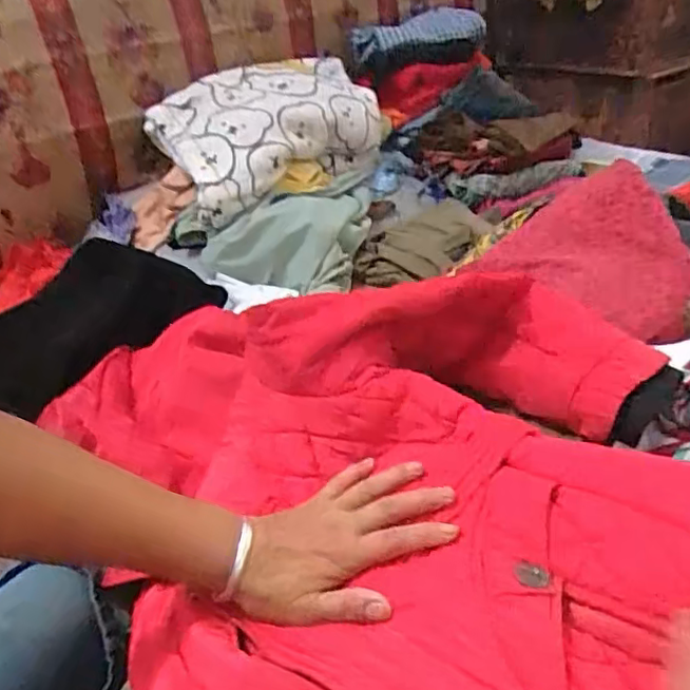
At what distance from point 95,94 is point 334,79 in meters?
0.45

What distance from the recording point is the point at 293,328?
0.56 metres

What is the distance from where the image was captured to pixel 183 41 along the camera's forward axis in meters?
1.15

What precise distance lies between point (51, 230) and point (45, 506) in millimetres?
890

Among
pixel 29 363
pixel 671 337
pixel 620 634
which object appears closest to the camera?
pixel 620 634

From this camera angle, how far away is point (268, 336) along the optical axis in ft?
1.83

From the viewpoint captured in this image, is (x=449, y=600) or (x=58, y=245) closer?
(x=449, y=600)

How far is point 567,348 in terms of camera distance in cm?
60.3

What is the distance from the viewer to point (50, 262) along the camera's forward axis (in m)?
1.19

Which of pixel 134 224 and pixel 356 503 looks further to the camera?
pixel 134 224

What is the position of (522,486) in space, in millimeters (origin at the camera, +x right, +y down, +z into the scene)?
(133, 106, 483)

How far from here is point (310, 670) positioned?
0.39 m

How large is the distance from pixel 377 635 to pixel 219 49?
118.9 cm

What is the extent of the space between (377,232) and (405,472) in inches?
27.91

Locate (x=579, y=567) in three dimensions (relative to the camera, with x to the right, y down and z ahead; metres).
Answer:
(0.159, 0.150, 0.436)

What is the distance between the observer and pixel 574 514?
0.46m

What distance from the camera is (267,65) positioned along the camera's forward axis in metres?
1.24

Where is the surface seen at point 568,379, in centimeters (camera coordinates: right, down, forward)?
(21.0, 3.2, 60.5)

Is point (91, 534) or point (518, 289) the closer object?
point (91, 534)

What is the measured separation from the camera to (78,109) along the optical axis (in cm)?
113.5

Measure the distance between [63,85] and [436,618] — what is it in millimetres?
1077

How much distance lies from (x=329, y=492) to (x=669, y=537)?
24.0 cm

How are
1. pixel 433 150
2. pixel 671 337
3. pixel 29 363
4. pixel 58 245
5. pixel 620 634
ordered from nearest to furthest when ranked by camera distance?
1. pixel 620 634
2. pixel 671 337
3. pixel 29 363
4. pixel 58 245
5. pixel 433 150
